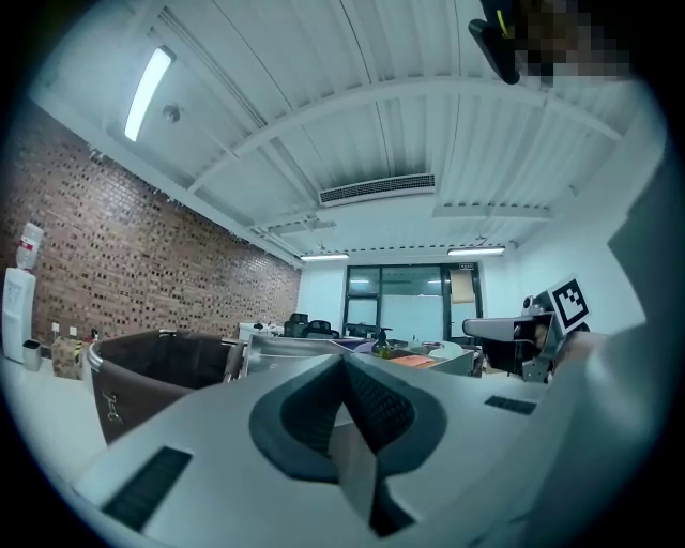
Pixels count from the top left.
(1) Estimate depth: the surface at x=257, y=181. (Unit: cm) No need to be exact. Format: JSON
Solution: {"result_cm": 251}
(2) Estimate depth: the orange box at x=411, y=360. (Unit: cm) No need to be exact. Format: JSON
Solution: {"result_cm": 49}
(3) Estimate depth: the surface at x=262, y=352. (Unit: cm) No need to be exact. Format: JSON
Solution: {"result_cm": 68}
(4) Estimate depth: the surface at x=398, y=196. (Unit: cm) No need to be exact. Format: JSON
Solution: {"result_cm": 218}
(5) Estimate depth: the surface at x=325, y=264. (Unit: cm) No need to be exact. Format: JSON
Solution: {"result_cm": 585}
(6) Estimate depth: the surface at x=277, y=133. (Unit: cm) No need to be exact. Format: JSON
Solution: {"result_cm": 148}
